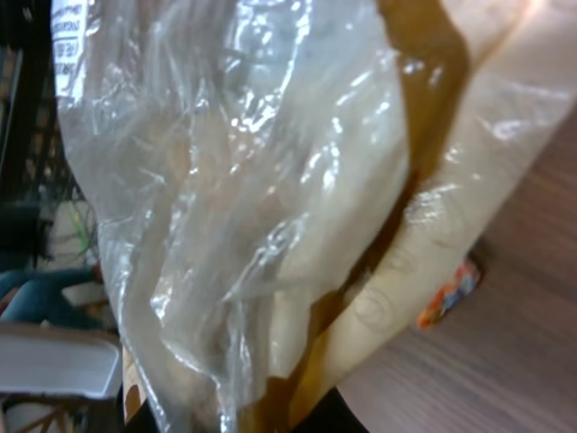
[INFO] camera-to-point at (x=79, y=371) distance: 394mm.
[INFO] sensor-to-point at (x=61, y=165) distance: 503mm.
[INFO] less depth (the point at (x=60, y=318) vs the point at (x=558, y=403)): The point at (x=558, y=403).
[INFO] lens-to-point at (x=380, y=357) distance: 397mm.
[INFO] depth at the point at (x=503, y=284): 333mm.
